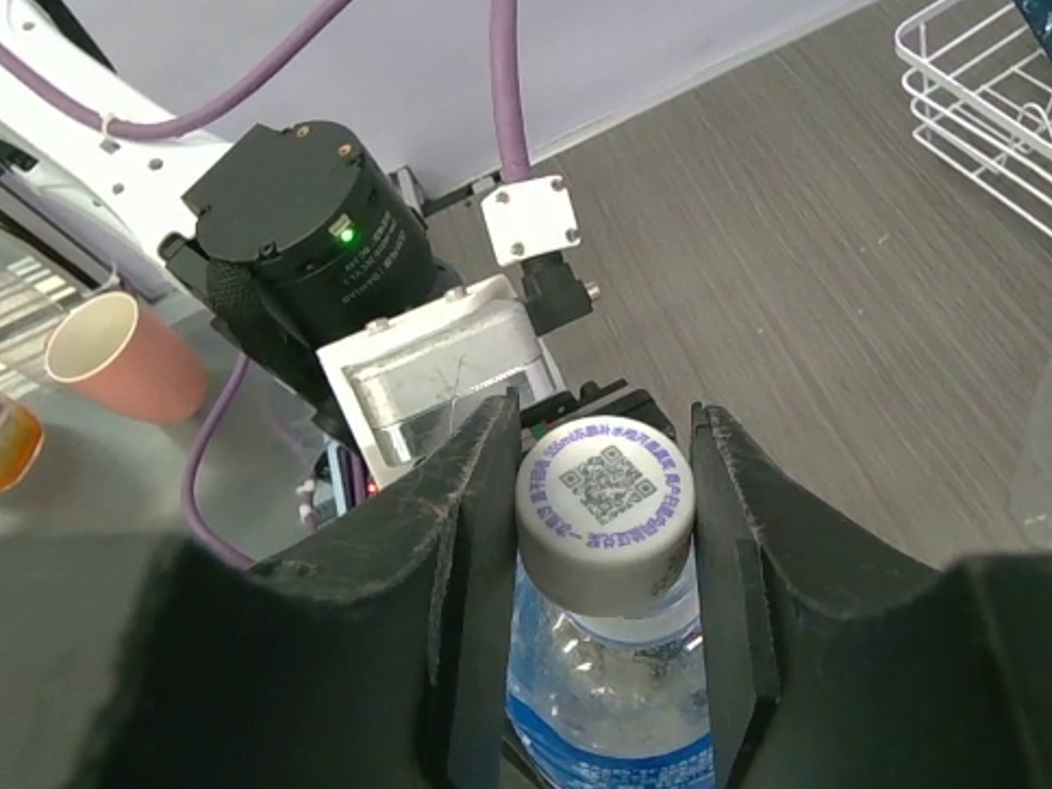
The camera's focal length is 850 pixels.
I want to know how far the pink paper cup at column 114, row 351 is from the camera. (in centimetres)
68.8 centimetres
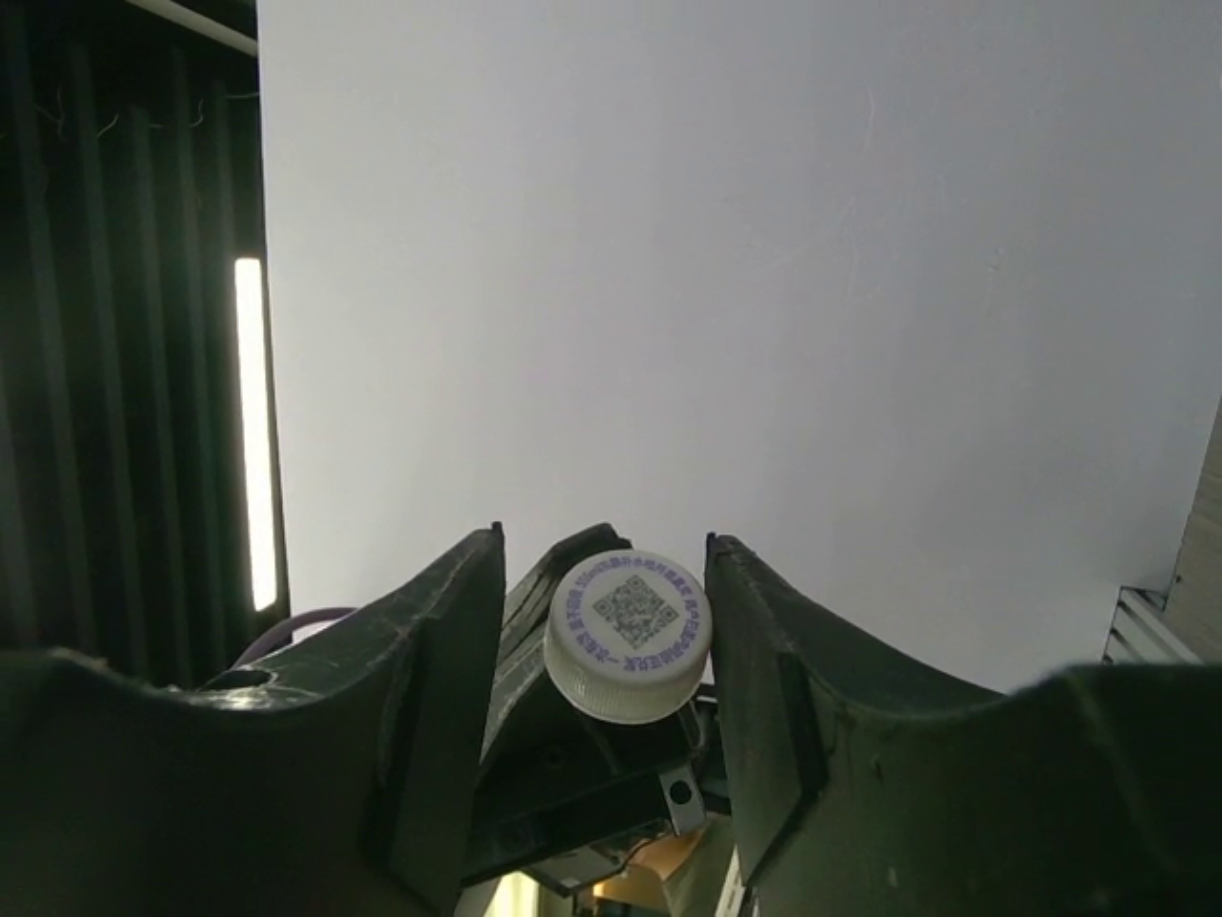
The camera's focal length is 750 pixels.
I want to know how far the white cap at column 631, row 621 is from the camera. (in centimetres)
13.0 centimetres
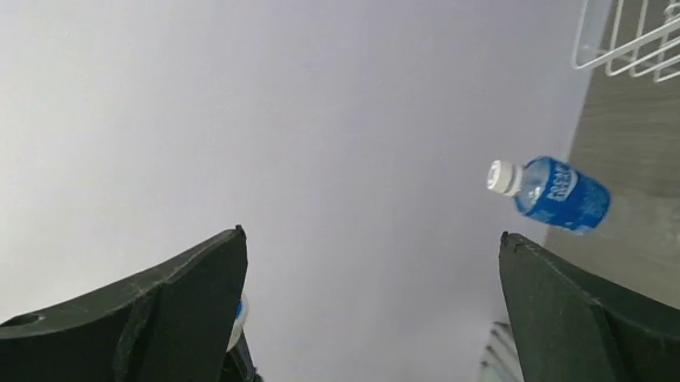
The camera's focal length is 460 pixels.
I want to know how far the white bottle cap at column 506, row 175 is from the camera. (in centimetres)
42.1 centimetres
